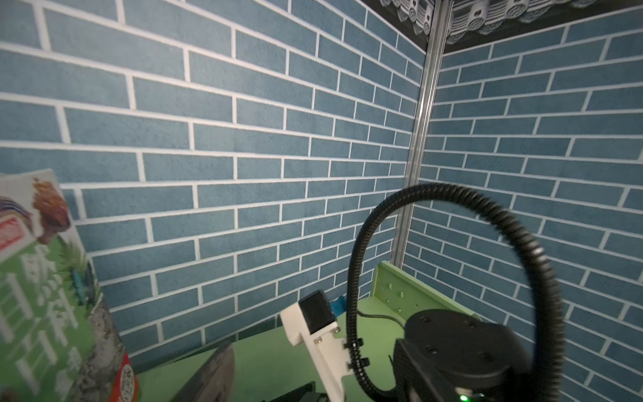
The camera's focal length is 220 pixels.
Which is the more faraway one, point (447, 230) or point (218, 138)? Point (447, 230)
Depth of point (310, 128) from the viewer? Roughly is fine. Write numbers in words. Forty-five centimetres
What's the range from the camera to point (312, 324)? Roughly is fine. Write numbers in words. Twenty centimetres
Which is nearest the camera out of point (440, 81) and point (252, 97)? Point (252, 97)
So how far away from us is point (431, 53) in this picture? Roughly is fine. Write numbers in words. Sixty-four centimetres
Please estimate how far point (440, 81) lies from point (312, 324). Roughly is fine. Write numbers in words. Seventy-six centimetres
